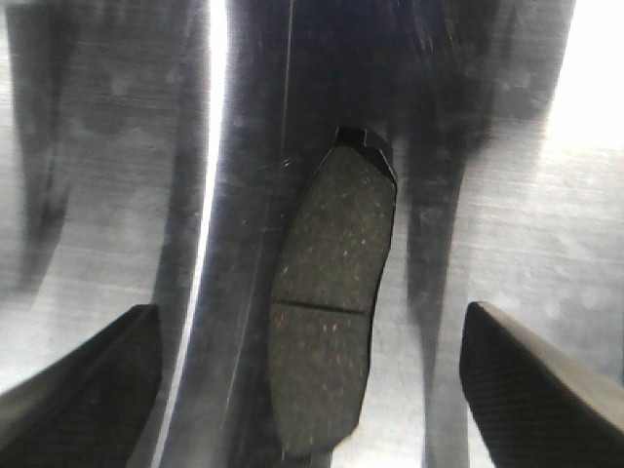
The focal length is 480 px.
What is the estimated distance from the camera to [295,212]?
0.556ft

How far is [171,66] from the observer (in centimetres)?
17.7

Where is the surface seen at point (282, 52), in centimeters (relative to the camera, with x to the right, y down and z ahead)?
(-1.0, -6.0, 17.4)

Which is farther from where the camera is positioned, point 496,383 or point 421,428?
point 421,428

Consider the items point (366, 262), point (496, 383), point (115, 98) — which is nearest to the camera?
point (496, 383)

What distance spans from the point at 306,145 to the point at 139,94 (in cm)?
6.5

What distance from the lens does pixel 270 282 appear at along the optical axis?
17.6 centimetres

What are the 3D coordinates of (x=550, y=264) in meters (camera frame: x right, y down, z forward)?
(0.082, 0.016, 0.167)

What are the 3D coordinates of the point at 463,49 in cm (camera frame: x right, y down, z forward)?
(5.3, -5.9, 16.7)

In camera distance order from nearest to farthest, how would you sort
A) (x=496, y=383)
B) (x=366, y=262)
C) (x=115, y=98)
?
(x=496, y=383) < (x=366, y=262) < (x=115, y=98)

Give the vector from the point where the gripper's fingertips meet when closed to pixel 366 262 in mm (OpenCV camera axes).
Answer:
(18, -16, 39)

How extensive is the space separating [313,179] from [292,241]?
0.075 ft

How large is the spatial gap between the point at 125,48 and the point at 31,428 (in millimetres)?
148

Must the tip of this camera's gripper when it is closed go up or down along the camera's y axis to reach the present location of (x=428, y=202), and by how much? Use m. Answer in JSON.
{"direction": "up", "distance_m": 0.036}

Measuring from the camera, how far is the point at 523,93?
0.544 feet

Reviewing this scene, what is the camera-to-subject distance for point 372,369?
173mm

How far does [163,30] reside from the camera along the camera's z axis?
177mm

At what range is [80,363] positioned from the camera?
0.09 meters

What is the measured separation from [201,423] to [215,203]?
82mm

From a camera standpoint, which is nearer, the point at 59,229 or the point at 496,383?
the point at 496,383

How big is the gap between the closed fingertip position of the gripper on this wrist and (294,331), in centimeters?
4.3

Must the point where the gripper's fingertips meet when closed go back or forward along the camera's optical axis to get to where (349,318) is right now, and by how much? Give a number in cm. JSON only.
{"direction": "forward", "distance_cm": 4.0}

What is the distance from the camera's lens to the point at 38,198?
0.600 feet

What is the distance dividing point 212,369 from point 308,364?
41 millimetres

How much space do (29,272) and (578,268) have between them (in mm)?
199

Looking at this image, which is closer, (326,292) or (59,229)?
(326,292)

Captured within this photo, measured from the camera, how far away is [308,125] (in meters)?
0.17
